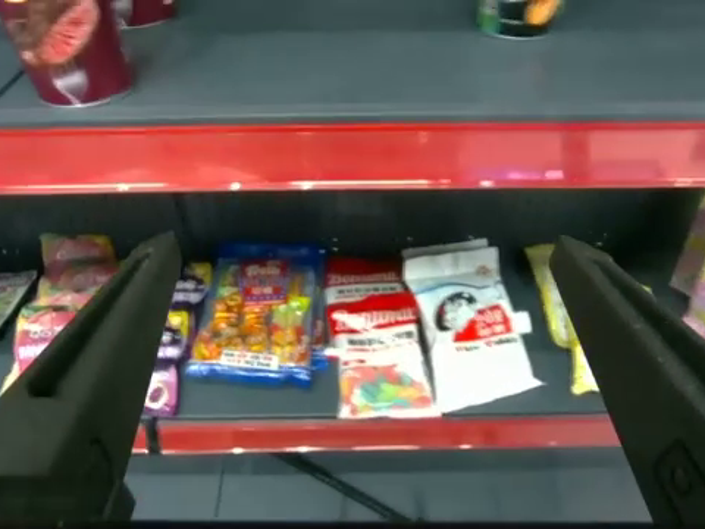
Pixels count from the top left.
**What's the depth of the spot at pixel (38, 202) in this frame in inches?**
27.9

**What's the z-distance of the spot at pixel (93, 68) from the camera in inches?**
11.6

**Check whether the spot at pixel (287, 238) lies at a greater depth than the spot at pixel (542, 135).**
Yes

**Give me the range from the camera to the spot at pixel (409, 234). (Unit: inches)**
30.2

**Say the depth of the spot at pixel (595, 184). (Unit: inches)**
12.4

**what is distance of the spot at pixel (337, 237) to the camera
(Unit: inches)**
30.1

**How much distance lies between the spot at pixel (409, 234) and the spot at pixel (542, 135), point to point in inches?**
18.3

